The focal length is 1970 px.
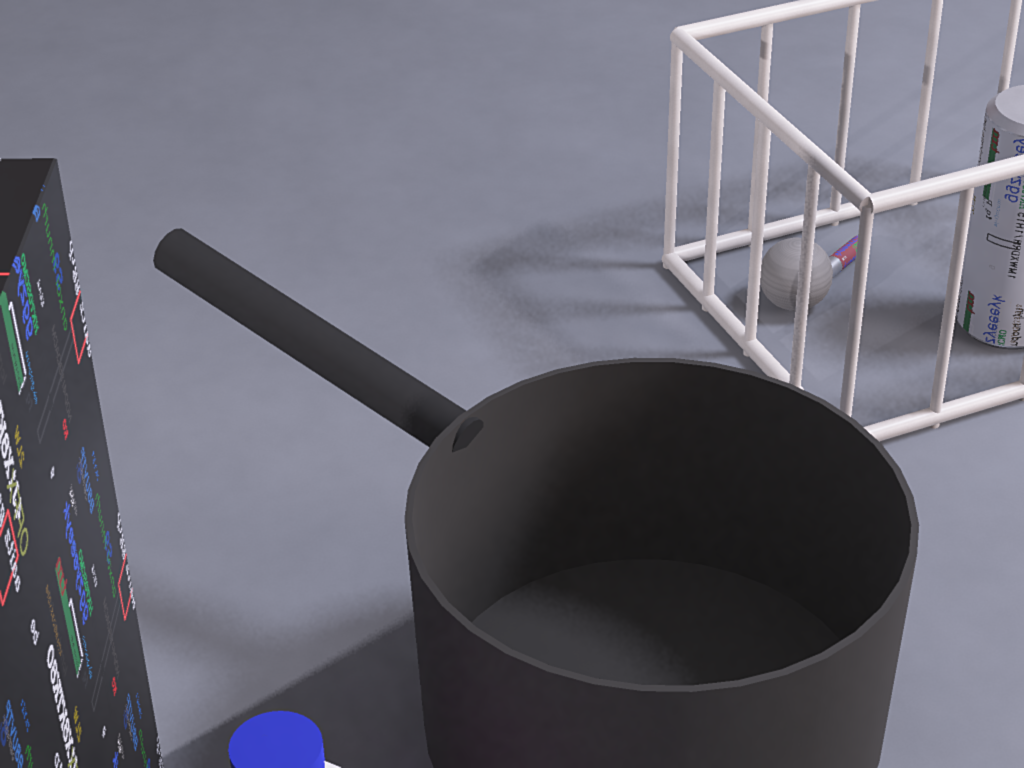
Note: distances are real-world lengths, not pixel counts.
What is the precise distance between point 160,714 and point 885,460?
1.064ft

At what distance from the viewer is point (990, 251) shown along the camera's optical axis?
3.327 feet

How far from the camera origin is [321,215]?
116.5cm

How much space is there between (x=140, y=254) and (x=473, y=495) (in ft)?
1.220

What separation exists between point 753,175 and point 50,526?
1.968ft

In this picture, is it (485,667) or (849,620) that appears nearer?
(485,667)

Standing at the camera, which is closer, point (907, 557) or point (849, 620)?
point (907, 557)

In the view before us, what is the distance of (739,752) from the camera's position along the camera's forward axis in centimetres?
71.3

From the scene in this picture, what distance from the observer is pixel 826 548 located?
0.854 meters

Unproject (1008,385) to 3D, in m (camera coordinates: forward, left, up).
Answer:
(1.003, -0.253, -0.001)

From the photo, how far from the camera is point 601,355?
1.047 metres

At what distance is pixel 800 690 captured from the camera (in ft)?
2.313

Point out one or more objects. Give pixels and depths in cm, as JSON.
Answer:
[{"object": "pot", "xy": [628, 554], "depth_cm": 90.9}]

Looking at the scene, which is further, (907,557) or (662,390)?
(662,390)

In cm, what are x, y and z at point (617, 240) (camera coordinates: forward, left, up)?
(113.8, -6.1, 8.3)

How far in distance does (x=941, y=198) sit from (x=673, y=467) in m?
0.375

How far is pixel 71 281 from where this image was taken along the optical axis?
2.044 ft

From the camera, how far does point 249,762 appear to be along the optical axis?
0.624 m
